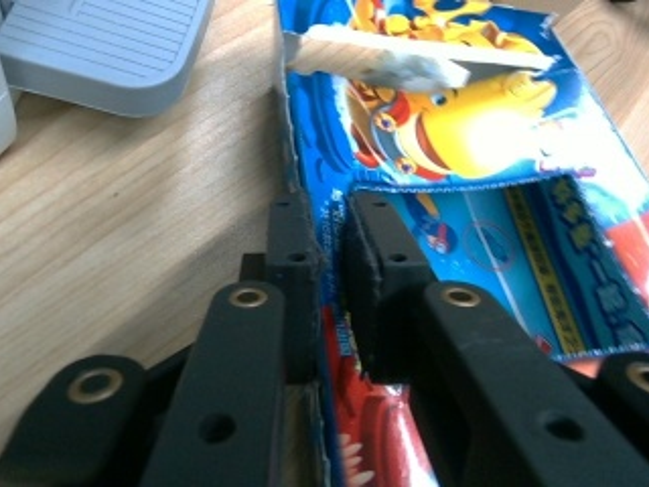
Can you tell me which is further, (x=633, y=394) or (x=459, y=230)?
(x=459, y=230)

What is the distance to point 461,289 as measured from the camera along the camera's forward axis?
76 millimetres

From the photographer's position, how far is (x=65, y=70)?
0.087 m

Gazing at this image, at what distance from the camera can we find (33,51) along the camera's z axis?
86 millimetres

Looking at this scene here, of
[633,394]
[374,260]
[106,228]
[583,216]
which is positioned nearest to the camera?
[633,394]

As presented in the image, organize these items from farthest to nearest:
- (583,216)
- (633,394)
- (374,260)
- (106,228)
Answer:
(583,216), (106,228), (374,260), (633,394)

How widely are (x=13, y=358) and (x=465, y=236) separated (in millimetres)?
122

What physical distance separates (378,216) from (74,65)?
7.2cm

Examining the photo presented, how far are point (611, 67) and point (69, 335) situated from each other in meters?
0.283

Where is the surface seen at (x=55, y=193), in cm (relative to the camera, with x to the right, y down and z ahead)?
(-6.8, -1.3, 10.6)

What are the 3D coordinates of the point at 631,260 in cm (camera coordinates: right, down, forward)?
(8.2, 0.5, 12.3)

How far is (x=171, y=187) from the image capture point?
0.389 feet

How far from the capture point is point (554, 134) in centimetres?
13.1

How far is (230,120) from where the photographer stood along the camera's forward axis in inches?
5.30

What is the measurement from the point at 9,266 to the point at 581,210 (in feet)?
0.494

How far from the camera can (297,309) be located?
0.260ft

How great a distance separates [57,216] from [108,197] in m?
0.013

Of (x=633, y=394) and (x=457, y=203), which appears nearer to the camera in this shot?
(x=633, y=394)

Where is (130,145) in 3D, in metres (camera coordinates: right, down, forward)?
(-0.054, -0.028, 0.119)

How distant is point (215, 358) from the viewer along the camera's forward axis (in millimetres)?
60

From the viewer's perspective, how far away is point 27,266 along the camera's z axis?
0.319ft

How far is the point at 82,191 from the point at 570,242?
0.134m

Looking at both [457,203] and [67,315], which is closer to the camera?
[67,315]
